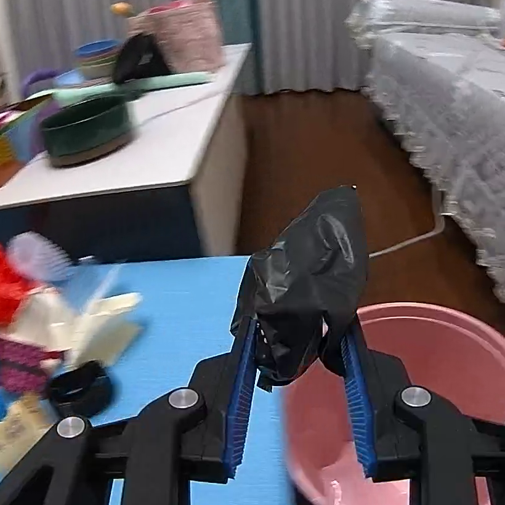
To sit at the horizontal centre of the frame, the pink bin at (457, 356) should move left.
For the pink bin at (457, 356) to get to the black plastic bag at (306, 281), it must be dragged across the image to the left.
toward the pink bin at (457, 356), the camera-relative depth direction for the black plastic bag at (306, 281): farther
